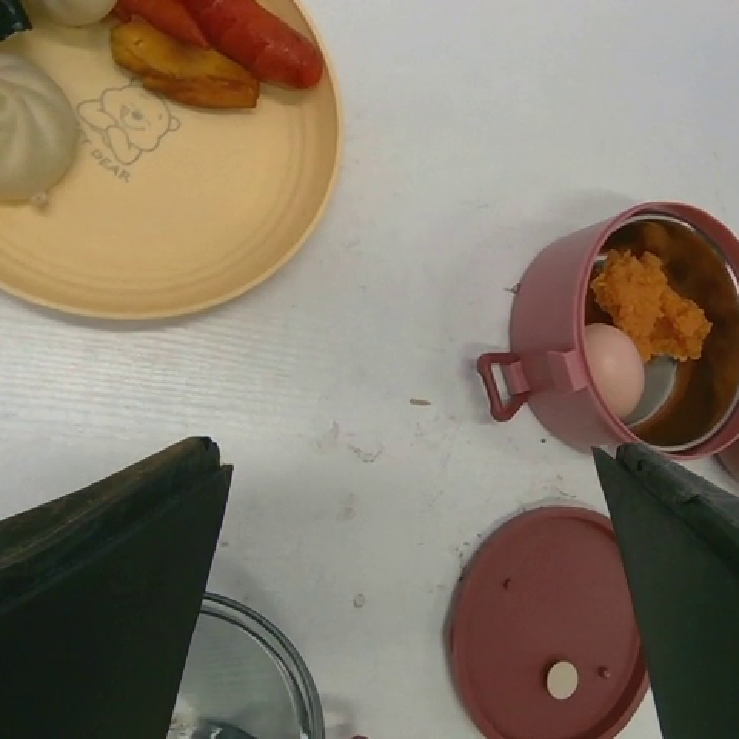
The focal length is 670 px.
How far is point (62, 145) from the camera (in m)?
0.280
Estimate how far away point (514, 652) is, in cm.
38.2
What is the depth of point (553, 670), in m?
0.383
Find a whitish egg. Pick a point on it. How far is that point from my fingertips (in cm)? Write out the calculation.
Where the fingertips would meet: pixel (415, 453), depth ≈ 14.9 cm
Whitish egg: pixel (616, 368), depth ≈ 37.6 cm
Ahead = object depth − fingertip depth = 37.6 − 14.9 = 22.7 cm
Right of the fingertips ≈ 10.6 cm
Down from the fingertips ≈ -2.2 cm
Total distance = √(ahead² + right² + down²) = √(22.7² + 10.6² + (-2.2)²) = 25.1 cm
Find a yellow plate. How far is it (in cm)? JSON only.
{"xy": [180, 214], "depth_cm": 32.0}
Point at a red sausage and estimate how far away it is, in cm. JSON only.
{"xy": [248, 34], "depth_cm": 31.0}
